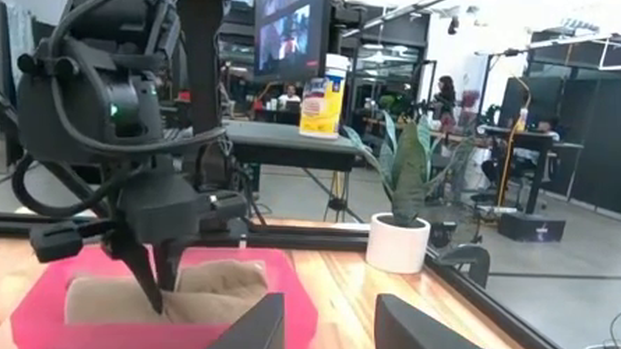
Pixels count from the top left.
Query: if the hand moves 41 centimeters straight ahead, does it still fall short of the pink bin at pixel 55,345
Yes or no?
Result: no
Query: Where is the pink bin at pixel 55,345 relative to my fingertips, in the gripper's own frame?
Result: 20.2 centimeters left, then 15.5 centimeters down, then 21.3 centimeters forward
